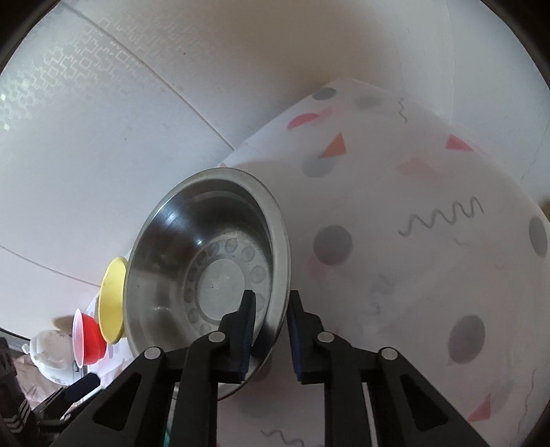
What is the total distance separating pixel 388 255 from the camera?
0.126 m

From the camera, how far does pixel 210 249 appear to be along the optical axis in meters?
0.189

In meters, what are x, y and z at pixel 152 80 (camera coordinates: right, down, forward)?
(-0.136, -0.184, 0.166)

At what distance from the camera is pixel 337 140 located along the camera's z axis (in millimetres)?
180

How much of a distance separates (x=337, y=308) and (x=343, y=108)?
0.671 ft

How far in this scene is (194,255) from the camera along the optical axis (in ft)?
0.627

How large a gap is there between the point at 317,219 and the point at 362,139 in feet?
0.296

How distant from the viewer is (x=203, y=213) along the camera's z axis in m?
0.180

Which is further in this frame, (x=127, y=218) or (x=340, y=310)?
(x=127, y=218)

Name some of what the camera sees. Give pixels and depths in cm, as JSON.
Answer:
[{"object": "yellow bowl", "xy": [112, 299], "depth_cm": 23.5}]

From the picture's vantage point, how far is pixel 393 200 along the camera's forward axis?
0.446ft

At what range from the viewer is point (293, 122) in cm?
22.1

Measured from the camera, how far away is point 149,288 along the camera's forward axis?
0.170 m

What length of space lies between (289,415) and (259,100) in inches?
13.49

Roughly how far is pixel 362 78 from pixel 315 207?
0.861ft

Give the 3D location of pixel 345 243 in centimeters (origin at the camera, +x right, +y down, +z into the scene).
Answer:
(5.4, 0.3, 14.4)

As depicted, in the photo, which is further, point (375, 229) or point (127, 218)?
point (127, 218)

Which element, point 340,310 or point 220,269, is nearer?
point 340,310
